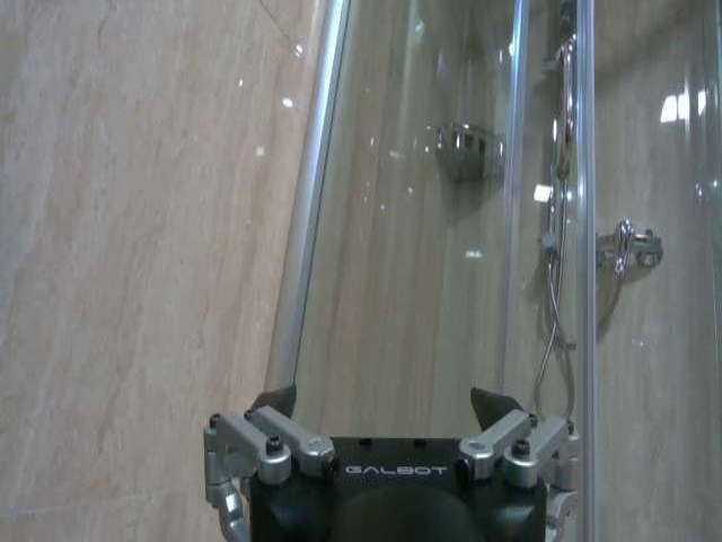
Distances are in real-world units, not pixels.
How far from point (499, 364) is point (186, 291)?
101.2 centimetres

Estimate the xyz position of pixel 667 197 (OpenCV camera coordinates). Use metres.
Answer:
(0.930, -0.183, 1.127)

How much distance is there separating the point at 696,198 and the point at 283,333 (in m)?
1.234

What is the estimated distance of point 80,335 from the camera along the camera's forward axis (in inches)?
16.15

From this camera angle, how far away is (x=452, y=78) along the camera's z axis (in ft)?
2.929

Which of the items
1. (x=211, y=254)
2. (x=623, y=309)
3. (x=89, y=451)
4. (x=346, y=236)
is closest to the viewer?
(x=89, y=451)

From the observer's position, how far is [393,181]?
0.728m

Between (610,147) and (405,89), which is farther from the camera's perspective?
(610,147)

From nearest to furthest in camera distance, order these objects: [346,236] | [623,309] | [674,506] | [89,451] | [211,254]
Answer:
[89,451] < [211,254] < [346,236] < [674,506] < [623,309]

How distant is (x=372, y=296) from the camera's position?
649 mm

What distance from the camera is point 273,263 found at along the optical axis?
2.127ft

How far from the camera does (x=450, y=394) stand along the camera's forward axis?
3.621ft

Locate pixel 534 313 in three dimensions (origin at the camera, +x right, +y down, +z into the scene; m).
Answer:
(0.487, 0.082, 1.066)

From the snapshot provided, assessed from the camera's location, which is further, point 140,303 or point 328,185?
point 328,185

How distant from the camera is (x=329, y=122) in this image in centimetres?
74.3

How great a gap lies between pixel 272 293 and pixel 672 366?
3.721 feet

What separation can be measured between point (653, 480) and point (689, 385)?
8.85 inches

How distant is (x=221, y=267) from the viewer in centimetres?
56.2

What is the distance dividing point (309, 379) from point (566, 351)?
764 millimetres

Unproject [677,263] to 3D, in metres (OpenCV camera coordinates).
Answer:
(0.945, -0.028, 1.109)

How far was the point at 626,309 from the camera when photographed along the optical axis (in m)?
1.130

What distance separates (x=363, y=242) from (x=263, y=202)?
0.607 feet

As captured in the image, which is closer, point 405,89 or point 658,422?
point 405,89
